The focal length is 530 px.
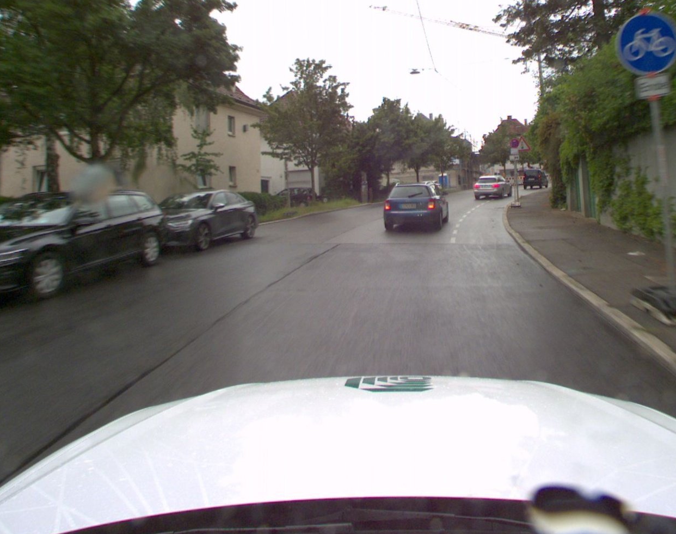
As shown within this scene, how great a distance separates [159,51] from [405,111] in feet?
119

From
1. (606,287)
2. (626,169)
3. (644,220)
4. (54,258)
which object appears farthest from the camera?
(626,169)

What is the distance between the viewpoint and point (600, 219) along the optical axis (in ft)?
45.7

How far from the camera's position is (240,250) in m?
12.4

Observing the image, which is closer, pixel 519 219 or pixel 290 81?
pixel 519 219

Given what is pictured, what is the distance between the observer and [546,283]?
7.16 metres

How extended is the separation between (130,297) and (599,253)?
24.4 ft

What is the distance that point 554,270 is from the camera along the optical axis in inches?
307

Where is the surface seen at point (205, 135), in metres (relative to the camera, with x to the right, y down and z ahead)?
(-6.35, -6.34, 25.47)

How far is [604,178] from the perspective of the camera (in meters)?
12.3

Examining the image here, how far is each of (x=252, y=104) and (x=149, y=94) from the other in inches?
690

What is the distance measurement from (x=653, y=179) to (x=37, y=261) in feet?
34.7

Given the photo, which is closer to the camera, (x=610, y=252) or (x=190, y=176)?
(x=610, y=252)

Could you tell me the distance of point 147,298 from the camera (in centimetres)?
737

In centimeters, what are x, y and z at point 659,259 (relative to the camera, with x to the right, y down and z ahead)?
(504, -12, 795)

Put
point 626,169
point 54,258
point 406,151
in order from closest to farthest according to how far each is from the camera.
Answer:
point 54,258
point 626,169
point 406,151

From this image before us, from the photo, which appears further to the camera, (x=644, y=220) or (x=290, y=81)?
(x=290, y=81)

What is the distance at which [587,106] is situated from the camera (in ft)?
36.7

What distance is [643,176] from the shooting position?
10.2 metres

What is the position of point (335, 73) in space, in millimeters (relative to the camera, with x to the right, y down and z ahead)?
(-85, -10285, 27284)

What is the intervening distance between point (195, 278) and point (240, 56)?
23.9ft

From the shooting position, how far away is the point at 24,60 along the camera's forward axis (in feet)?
36.0

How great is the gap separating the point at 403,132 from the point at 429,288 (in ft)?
106
